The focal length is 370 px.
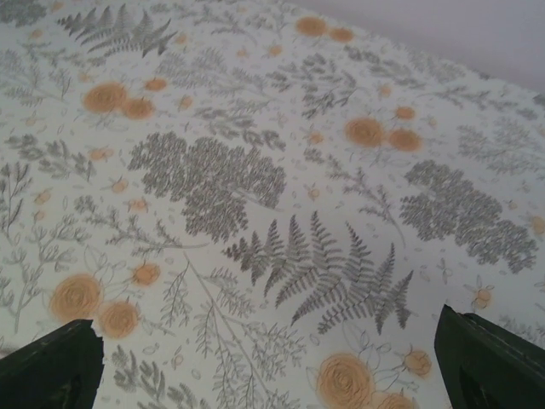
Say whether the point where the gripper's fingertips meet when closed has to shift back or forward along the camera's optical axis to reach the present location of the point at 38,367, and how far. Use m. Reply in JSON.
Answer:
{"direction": "back", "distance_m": 0.024}

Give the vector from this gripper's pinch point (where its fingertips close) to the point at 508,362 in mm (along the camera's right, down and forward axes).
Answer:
(46, -4, -23)

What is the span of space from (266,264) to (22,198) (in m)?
0.230

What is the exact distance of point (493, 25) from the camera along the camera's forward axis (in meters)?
0.394

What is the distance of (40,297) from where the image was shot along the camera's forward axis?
283 millimetres

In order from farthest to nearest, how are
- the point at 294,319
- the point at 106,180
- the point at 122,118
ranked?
the point at 122,118, the point at 106,180, the point at 294,319

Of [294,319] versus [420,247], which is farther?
[420,247]

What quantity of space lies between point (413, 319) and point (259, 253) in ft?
0.433

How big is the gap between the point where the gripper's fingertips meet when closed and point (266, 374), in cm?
18.7

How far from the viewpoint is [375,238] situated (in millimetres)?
317

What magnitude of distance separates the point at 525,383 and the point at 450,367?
31 mm

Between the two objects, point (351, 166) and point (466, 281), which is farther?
point (351, 166)

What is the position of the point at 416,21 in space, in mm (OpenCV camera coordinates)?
(171, -216, 434)

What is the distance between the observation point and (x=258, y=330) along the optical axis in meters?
0.276

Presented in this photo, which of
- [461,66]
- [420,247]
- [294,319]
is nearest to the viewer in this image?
[294,319]

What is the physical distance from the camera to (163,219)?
321 mm

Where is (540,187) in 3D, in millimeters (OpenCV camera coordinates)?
(257, -17, 350)

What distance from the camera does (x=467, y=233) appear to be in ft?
1.055

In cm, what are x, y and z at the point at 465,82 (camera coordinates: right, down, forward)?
(22.1, -14.0, 42.0)

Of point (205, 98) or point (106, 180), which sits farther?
point (205, 98)

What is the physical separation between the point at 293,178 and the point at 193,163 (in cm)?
9.7

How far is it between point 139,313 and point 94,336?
0.201 m

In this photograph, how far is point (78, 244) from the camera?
0.306 meters

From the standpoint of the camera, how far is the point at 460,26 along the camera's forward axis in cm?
41.3

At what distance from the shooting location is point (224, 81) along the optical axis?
16.15 inches

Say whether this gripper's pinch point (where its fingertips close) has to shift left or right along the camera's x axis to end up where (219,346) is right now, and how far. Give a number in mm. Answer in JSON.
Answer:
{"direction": "left", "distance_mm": 40}

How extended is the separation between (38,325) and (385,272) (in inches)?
10.80
